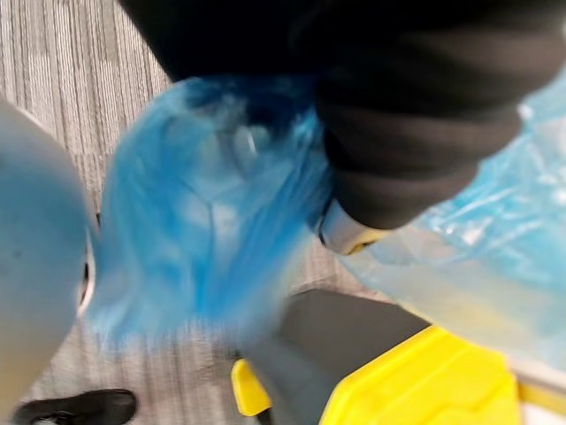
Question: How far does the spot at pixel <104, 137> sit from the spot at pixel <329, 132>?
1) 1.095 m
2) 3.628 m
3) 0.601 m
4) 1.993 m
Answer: 3

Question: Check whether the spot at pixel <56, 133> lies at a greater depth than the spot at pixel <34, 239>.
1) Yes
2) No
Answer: 1

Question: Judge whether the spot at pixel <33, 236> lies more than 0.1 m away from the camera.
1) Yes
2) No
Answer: 2

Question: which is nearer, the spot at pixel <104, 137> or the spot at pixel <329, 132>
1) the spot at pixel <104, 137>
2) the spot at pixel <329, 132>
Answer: 2

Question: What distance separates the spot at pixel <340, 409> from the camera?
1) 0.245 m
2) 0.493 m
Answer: 1

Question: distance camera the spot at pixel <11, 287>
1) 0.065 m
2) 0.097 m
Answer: 1

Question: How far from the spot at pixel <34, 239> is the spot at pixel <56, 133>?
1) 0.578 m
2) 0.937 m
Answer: 1

